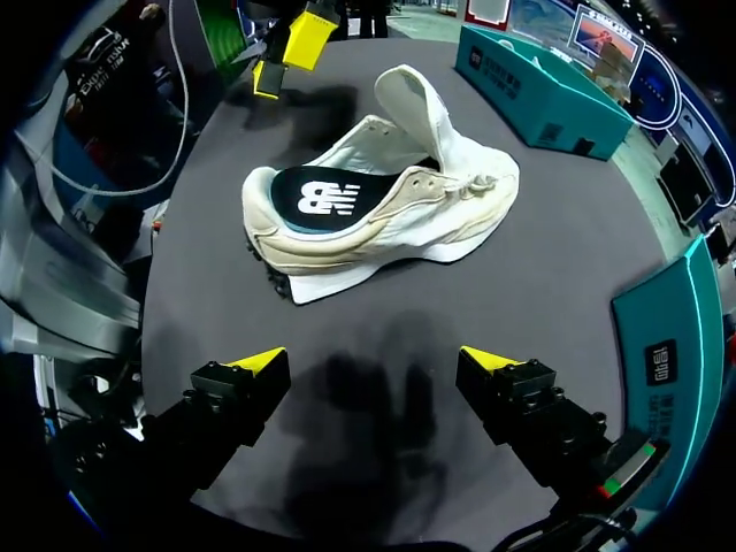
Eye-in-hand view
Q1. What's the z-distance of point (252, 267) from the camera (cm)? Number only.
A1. 24.3

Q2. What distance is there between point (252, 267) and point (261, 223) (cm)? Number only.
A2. 11.7

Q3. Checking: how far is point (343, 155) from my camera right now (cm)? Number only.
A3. 19.1

